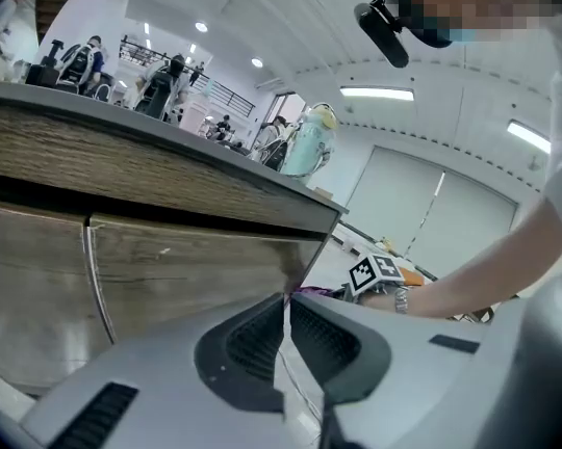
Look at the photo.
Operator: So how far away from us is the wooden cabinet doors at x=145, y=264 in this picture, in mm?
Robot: Somewhere near 132 mm.
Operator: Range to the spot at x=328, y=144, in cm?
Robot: The spot at x=328, y=144 sits about 33.6 cm away.
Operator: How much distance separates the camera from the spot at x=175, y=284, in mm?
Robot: 166 mm, roughly.
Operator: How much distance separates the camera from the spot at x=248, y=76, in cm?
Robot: 367.1 cm from the camera.
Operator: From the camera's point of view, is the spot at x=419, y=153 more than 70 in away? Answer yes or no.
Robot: Yes
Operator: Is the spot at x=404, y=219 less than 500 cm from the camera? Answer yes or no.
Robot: Yes
